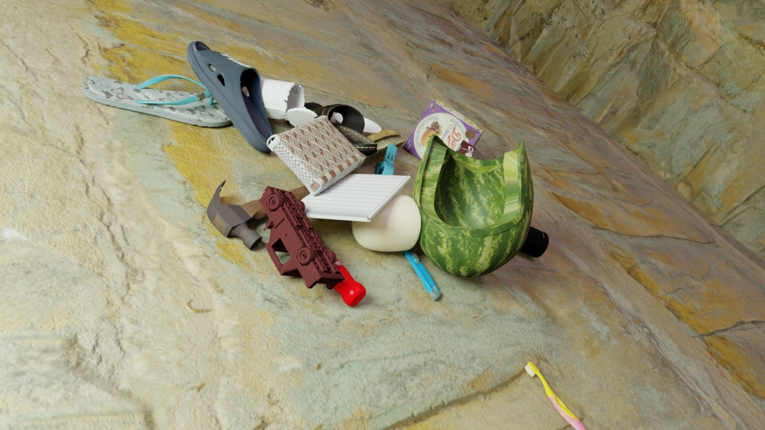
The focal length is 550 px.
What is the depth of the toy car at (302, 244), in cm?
79.8
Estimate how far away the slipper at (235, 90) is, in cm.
102.5
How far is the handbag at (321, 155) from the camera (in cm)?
98.2
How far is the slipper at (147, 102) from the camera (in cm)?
97.3
